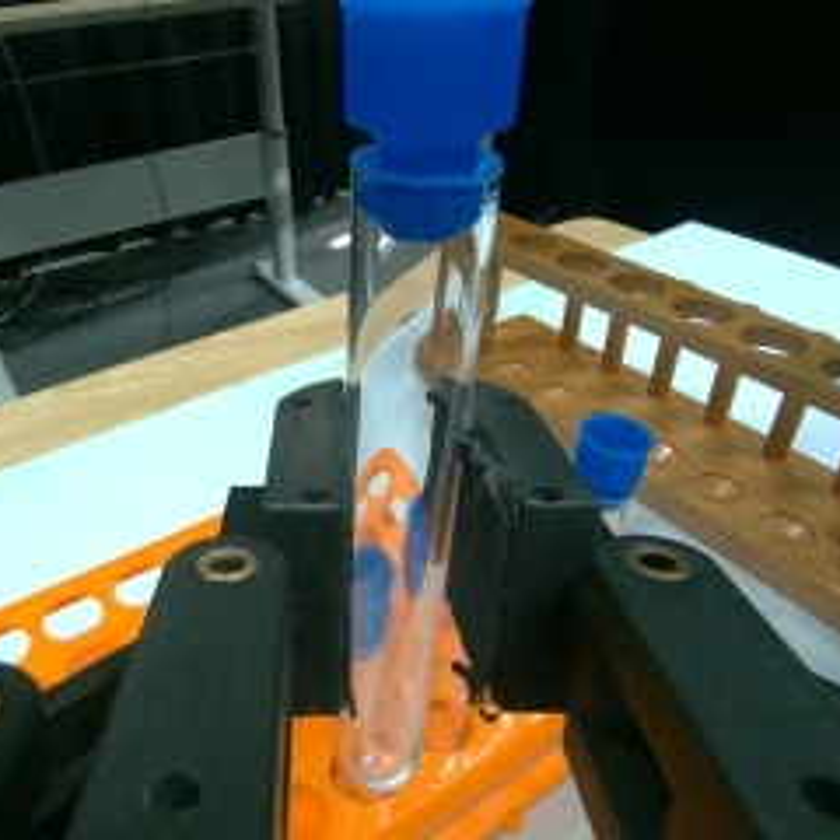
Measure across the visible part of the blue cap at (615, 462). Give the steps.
Real size ≈ 1.4 cm
Opposite edges: (578, 449), (641, 471)
Apparent size = √((641 − 578)² + (471 − 449)²) = 67 px
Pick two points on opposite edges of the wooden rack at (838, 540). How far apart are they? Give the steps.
Real size ≈ 9.0 cm
Opposite edges: (687, 530), (771, 315)
Apparent size = √((771 − 687)² + (530 − 315)²) = 231 px
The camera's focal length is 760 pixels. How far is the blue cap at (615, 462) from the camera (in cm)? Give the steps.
Distance from the camera = focal length × real size / apparent size = 760 × 1.4 / 67 = 15.9 cm
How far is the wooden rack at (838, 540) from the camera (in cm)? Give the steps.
Distance from the camera = focal length × real size / apparent size = 760 × 9.0 / 231 = 29.6 cm
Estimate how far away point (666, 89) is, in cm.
119.1
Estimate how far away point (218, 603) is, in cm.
6.5
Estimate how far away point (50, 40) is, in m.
1.752
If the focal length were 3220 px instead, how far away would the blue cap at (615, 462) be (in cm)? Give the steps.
Distance from the camera = focal length × real size / apparent size = 3220 × 1.4 / 67 = 67.3 cm
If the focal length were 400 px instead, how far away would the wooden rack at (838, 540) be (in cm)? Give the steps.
Distance from the camera = focal length × real size / apparent size = 400 × 9.0 / 231 = 15.6 cm
